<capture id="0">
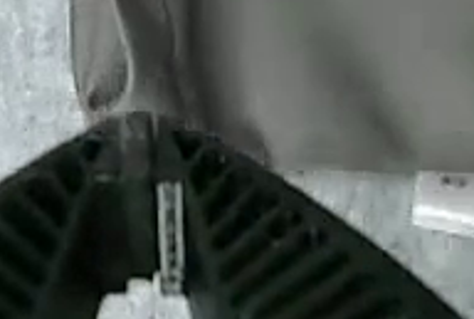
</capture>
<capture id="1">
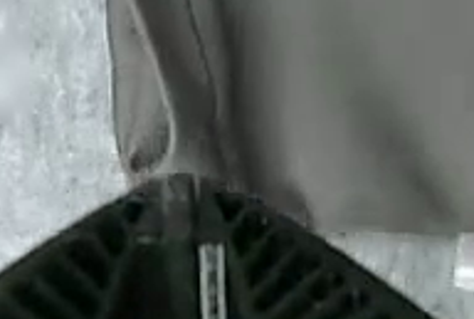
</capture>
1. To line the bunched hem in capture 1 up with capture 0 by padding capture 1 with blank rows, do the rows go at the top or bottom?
bottom
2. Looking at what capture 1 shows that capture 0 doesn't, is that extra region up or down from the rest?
up
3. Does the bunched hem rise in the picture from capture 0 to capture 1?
no
